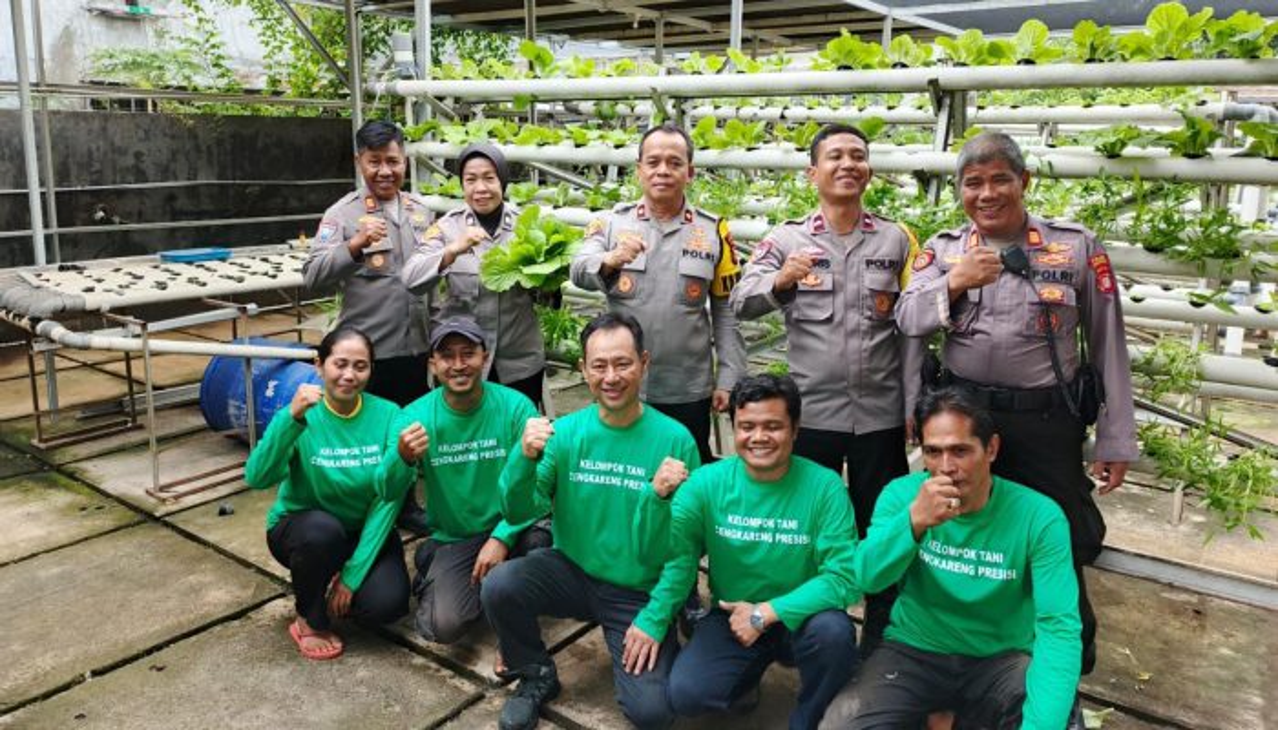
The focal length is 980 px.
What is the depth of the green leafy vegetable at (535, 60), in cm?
510.9
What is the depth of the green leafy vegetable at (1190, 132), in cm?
319.5
